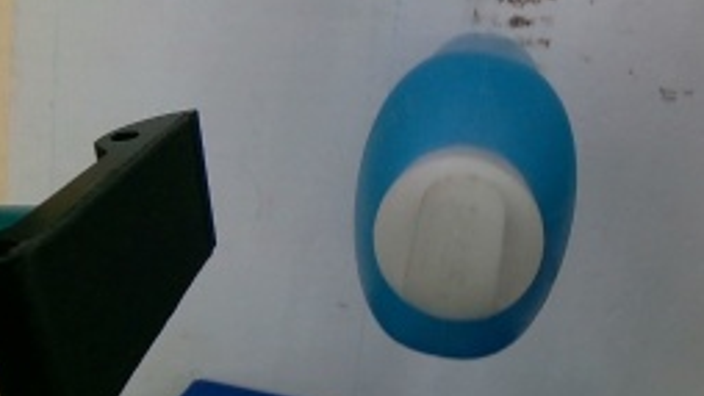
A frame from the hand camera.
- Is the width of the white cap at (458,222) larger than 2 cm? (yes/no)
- yes
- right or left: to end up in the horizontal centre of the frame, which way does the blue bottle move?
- left
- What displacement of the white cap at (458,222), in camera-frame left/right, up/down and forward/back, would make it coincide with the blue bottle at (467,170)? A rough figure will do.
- 0 cm to the right; 1 cm up; 0 cm back
